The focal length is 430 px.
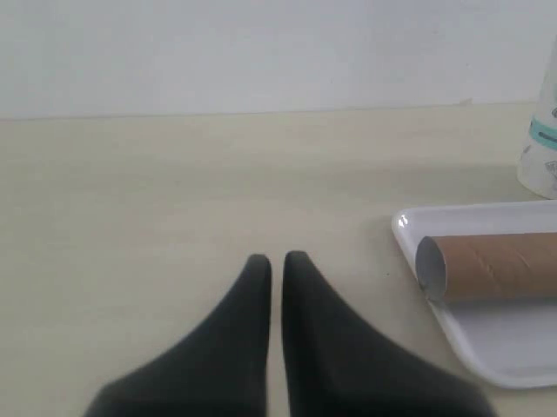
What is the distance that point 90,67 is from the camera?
605 millimetres

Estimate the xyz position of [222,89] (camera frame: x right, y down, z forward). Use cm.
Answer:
(-8.0, -14.8, 63.4)

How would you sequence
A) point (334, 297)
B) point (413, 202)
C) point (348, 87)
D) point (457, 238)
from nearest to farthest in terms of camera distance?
point (334, 297), point (457, 238), point (413, 202), point (348, 87)

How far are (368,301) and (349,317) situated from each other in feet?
0.893

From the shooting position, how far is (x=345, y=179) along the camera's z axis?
0.493m

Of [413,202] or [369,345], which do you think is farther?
[413,202]

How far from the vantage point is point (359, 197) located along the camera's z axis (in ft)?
1.517

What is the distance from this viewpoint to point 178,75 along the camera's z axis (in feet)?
2.028

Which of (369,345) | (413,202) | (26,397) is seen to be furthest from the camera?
(413,202)

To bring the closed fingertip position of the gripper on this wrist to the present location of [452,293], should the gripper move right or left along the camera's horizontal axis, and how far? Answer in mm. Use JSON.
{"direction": "right", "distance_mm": 122}

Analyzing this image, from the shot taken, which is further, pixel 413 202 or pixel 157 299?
pixel 413 202

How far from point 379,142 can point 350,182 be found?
115 mm

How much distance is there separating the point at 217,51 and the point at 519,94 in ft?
1.529

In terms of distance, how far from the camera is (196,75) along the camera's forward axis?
620 mm

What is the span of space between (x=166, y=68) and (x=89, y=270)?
1.115ft

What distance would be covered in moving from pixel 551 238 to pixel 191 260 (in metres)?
0.285

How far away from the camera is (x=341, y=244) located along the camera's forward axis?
397 millimetres

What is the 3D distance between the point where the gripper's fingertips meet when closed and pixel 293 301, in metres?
0.028

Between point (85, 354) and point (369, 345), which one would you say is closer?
point (369, 345)

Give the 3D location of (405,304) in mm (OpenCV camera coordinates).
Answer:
(100, 90, 337)

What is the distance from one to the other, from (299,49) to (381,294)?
0.389 m

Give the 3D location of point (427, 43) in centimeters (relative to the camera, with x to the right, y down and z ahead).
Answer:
(21.5, -20.9, 61.5)

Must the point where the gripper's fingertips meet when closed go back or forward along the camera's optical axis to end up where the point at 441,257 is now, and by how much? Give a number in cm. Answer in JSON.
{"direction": "forward", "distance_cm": 18.6}

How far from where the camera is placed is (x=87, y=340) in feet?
1.028

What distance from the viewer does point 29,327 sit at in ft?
1.061

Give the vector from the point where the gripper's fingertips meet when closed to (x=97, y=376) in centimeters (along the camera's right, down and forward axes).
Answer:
(-12.1, 9.3, 16.9)

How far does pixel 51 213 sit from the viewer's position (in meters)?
0.444
